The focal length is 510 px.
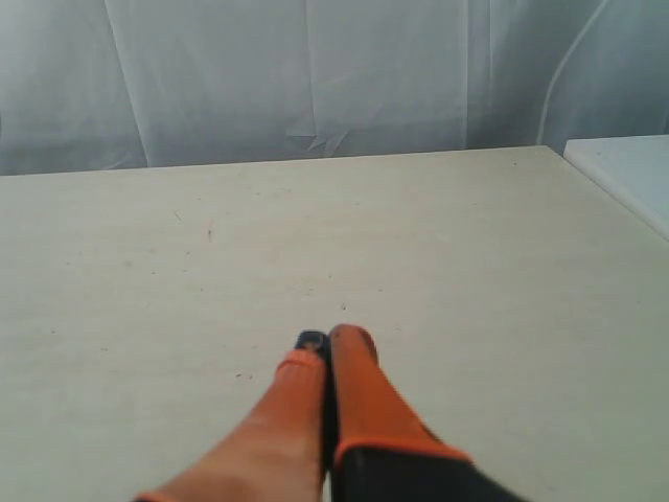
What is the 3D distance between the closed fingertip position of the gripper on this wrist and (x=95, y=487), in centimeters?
24.8

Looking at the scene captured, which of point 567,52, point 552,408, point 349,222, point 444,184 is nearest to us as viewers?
point 552,408

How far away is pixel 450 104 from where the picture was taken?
73.1cm

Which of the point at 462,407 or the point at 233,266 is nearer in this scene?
the point at 462,407

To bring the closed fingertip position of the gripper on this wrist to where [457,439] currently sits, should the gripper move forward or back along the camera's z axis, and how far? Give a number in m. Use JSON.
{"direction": "forward", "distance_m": 0.197}

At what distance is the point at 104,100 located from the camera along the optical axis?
0.706 metres

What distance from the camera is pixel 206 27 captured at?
66.0 centimetres

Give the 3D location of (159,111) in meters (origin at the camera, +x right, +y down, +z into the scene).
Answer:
(-0.241, -0.163, 0.718)

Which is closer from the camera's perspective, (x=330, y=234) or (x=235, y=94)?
(x=330, y=234)

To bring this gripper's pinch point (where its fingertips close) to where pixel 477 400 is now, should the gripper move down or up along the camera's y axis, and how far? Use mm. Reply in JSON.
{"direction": "down", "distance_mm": 81}

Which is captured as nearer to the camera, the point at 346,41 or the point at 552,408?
the point at 552,408

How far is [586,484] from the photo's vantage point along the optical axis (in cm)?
29.1

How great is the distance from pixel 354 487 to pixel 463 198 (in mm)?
545

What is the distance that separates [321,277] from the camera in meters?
0.461

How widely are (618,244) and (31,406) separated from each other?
19.99 inches

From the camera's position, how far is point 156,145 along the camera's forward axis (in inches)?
29.36

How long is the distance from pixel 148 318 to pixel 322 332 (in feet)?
0.464

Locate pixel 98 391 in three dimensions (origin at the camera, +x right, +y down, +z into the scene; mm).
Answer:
(-160, 111, 356)

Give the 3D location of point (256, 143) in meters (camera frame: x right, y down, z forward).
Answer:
(-0.112, -0.125, 0.754)

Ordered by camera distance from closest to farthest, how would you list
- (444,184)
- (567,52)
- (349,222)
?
(349,222)
(444,184)
(567,52)

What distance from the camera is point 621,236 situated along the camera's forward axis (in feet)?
1.669

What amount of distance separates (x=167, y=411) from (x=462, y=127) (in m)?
0.573

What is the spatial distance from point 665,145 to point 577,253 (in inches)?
11.63

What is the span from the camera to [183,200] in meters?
0.597

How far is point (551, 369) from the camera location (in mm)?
364

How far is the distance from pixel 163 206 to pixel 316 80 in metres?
0.275

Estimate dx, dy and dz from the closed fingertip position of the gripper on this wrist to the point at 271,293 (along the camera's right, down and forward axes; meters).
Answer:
(-0.053, 0.024, 0.323)
